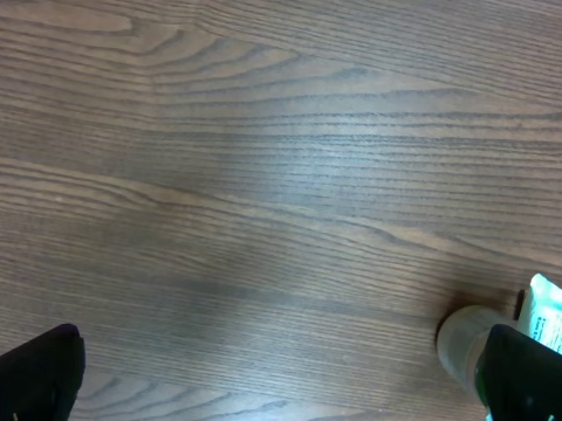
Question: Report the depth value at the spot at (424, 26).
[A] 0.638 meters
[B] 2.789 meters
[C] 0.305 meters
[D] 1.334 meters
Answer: [C] 0.305 meters

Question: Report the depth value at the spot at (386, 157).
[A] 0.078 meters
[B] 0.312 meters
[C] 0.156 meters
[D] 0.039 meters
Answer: [B] 0.312 meters

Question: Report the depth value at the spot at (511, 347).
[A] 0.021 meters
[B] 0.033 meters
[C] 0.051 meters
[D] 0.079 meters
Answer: [D] 0.079 meters

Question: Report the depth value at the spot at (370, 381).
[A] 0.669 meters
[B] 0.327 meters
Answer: [B] 0.327 meters

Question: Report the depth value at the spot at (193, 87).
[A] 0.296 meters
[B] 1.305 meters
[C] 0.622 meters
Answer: [A] 0.296 meters

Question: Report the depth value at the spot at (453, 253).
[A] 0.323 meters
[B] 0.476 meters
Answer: [A] 0.323 meters

